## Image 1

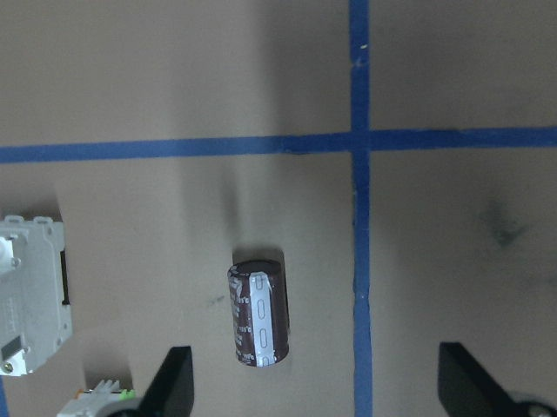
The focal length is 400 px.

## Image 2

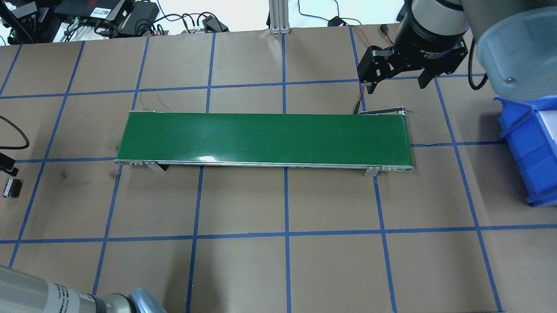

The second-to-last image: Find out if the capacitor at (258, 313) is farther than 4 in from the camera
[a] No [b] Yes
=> b
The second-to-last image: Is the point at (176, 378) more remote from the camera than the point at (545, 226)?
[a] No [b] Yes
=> a
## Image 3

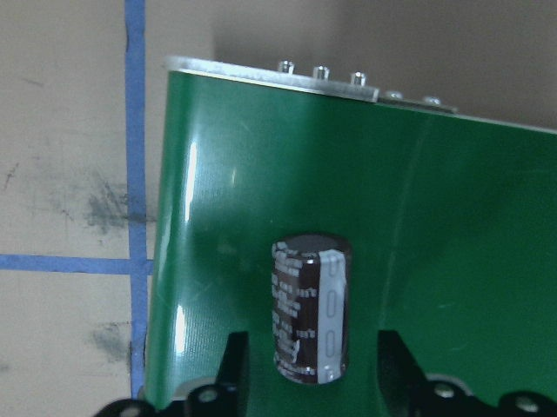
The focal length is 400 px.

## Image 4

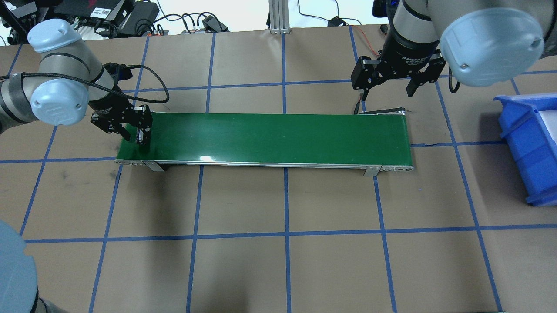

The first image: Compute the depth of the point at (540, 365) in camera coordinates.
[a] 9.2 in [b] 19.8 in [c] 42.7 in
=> a
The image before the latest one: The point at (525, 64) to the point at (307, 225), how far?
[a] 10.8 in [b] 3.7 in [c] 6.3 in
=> c
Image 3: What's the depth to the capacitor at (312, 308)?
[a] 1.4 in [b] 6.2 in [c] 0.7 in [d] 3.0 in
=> b
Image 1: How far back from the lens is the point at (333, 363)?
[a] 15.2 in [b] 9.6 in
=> b
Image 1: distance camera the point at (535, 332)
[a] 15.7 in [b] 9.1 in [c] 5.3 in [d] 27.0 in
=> b
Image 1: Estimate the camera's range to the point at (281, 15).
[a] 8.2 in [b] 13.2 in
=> a
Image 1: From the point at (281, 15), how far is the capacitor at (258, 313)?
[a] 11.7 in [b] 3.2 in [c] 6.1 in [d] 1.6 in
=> c
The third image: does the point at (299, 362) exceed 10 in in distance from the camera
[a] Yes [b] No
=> b
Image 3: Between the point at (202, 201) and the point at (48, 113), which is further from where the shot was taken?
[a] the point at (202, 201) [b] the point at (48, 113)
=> b
